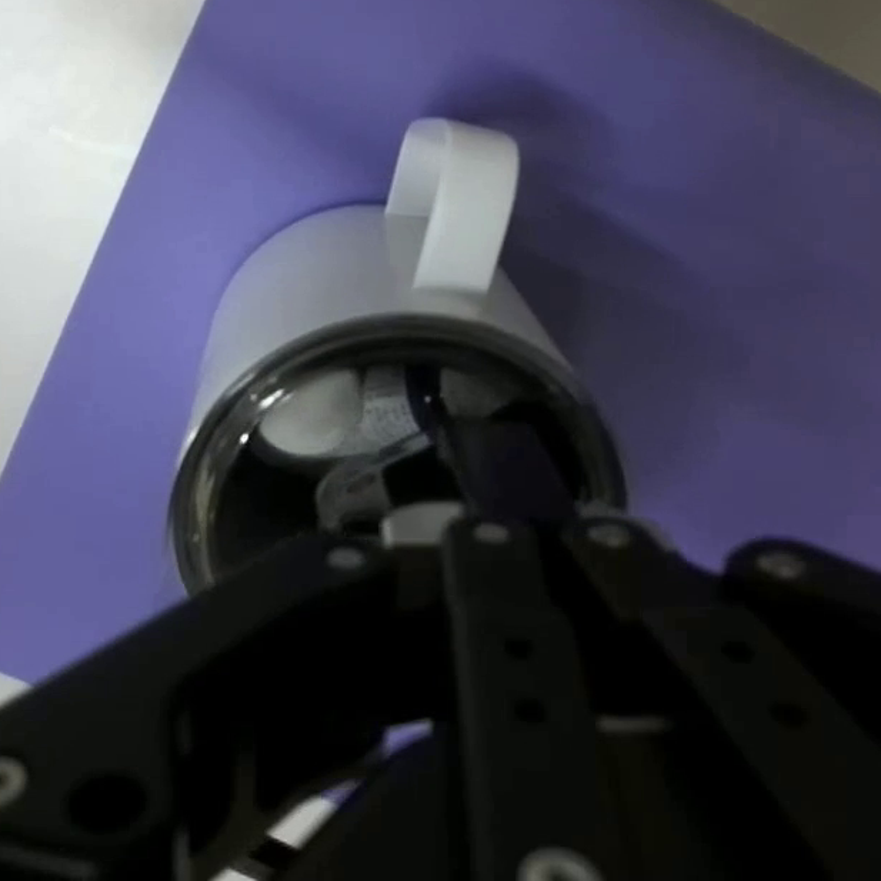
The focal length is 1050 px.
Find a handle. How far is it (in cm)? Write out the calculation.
Location: (460, 157)
Edges: (428, 289), (469, 126)
Size in pixels = √((469 − 428)² + (289 − 126)²) = 168 px
Real size ≈ 3.2 cm
Depth = focal length × real size ÷ size in pixels = 1050 × 3.2 ÷ 168 = 20.0 cm
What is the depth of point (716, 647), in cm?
9.8
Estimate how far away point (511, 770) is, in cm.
8.0
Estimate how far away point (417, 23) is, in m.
0.254
